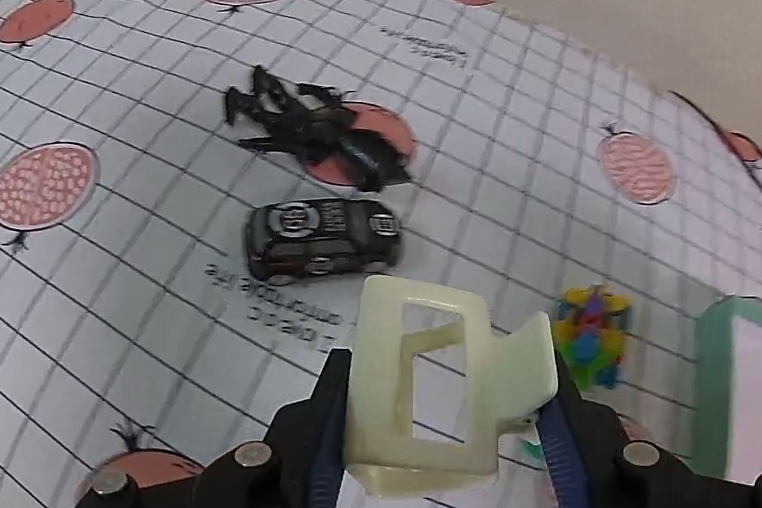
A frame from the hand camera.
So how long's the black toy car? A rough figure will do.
0.07 meters
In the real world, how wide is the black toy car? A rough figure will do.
0.03 meters
